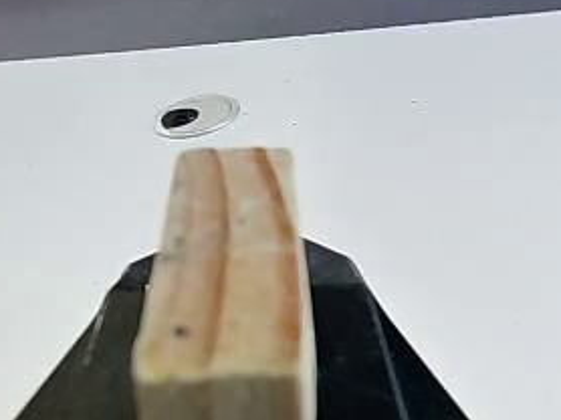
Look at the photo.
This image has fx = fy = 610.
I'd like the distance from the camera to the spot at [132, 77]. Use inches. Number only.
18.4
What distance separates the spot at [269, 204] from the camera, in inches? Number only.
2.7
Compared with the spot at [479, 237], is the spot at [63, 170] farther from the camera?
yes
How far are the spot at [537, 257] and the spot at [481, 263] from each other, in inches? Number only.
0.8
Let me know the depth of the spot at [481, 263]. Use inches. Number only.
9.9
